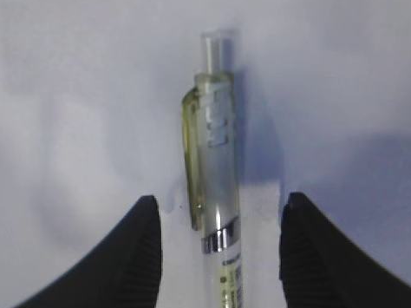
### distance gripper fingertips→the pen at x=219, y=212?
0.1 inches

